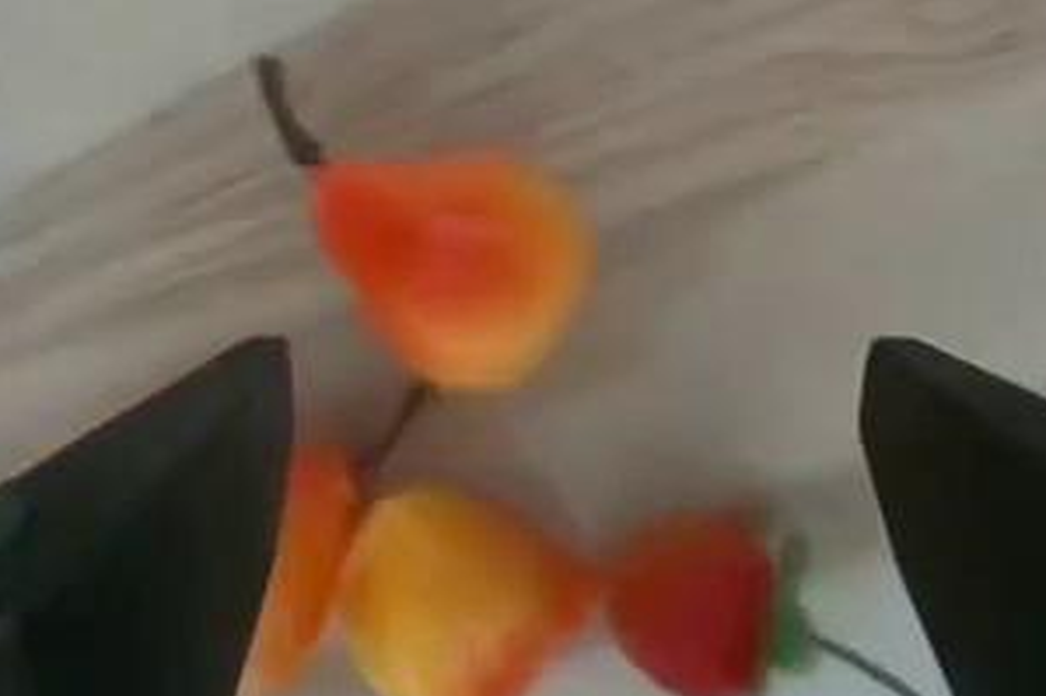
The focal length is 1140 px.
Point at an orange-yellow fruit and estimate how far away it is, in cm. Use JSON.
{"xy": [435, 599], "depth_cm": 14.3}
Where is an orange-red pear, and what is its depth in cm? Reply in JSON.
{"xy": [453, 260], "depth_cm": 13.8}
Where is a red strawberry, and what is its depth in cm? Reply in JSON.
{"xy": [697, 606], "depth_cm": 15.1}
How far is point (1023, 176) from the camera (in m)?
0.158
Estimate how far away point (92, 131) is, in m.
0.154
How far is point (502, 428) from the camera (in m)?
0.162
